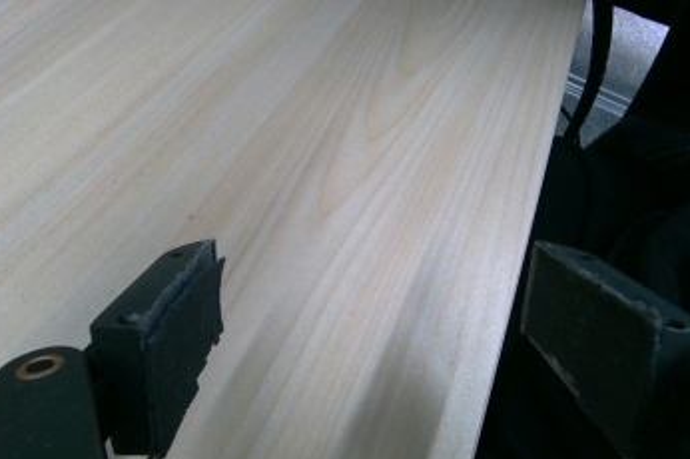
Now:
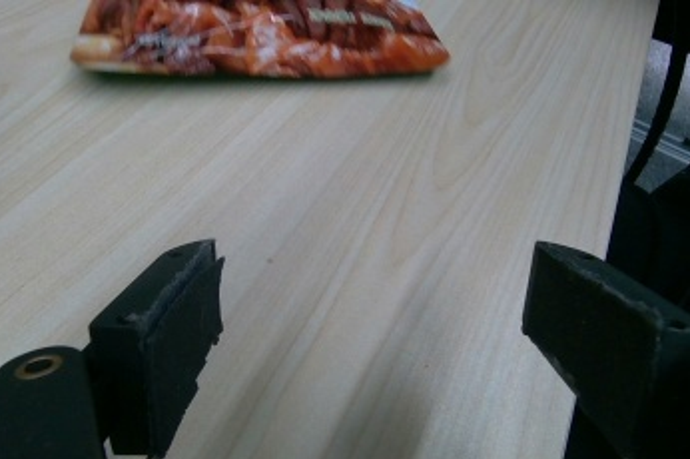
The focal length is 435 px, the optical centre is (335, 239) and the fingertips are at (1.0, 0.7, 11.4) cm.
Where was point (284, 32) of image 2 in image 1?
out of view
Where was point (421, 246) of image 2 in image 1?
[350, 197]
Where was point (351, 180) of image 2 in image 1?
[279, 133]
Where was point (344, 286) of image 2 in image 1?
[269, 240]
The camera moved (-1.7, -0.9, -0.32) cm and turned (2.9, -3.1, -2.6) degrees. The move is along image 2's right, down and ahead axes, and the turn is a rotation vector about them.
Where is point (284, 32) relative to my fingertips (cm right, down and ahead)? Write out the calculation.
Match in image 1: out of view, so can't triangulate
Estimated depth ≈ 18.6 cm
Right of the camera = (x − centre x) × depth / focal length = (284 − 335) × 18.6 / 435 = -2.2 cm
Down from the camera = (y − centre y) × depth / focal length = (32 − 239) × 18.6 / 435 = -8.9 cm
From the fingertips = (right, down, depth) − fingertips = (-2.2, -8.9, 18.6) − (1.0, 0.7, 11.4) = (-3.2, -9.6, 7.2) cm
Is that point where the fingertips would close? no
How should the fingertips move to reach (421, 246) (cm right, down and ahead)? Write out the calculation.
Match in image 1: (350, 197)
Lens distortion: small
Without the rotation = (350, 197) rotated by (-2.9, 3.1, 2.6) degrees = (375, 220)
Disparity in x = 375 − 421 = -46 px
Pixels from centre = 375 − 335 = 40 px
Depth = (focal length × move right − pixels from centre × move ahead) / disparity = (435 × (-1.7) − 40 × (-0.32)) / (-46) = (-739.5 − (-12.8)) / (-46) = -726.7 / (-46) = 15.8 cm
Right of the camera = (x − centre x) × depth / focal length = (421 − 335) × 15.8 / 435 = 3.1 cm
Down from the camera = (y − centre y) × depth / focal length = (246 − 239) × 15.8 / 435 = 0.3 cm
From the fingertips = (right, down, depth) − fingertips = (3.1, 0.3, 15.8) − (1.0, 0.7, 11.4) = (2.1, -0.4, 4.4) cm
Is that point where the fingertips would close? no
